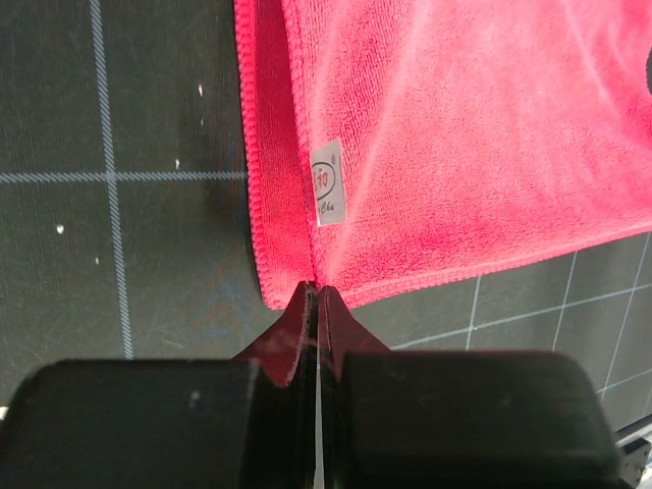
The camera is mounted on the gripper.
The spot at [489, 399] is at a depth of 32 millimetres.
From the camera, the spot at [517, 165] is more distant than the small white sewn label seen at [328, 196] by 57 millimetres.
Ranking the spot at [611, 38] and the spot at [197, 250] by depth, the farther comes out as the spot at [611, 38].
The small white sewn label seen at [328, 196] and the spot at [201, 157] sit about 57 millimetres from each other.
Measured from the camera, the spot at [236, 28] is 162 millimetres away.
